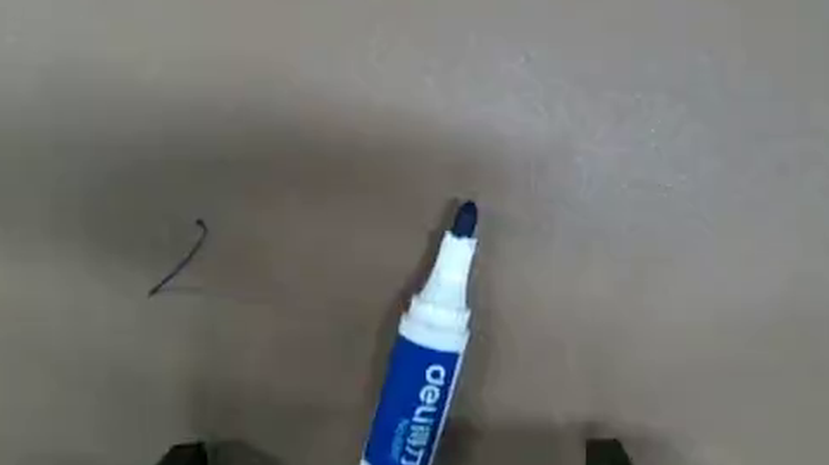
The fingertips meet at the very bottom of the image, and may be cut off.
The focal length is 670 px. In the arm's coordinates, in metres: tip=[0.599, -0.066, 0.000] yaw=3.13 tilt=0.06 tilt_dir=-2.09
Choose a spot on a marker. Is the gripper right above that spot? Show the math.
Marker: at (412, 419)
Going straight down, the gripper lands at: (403, 448)
Offset right in the image: about 0.003 m
Offset up in the image: about 0.014 m
Image right, in the arm's axes = (cos(yaw), sin(yaw)) = (cos(3.13), sin(3.13)) = (-1.000, 0.012)
Image up, in the arm's axes = (-sin(yaw), cos(yaw)) = (-0.012, -1.000)
Move = offset right * image right + offset up * image up = 0.003 * (-1.000, 0.012) + 0.014 * (-0.012, -1.000) = (-0.003, -0.014) m
Target = tip + move = (0.599, -0.066) + (-0.003, -0.014) = (0.596, -0.080) m
Length of the move = sqrt((-0.003)^2 + (-0.014)^2) = 0.014 m
Lined up (within 0.02 m)? 0.014 < 0.02, so yes
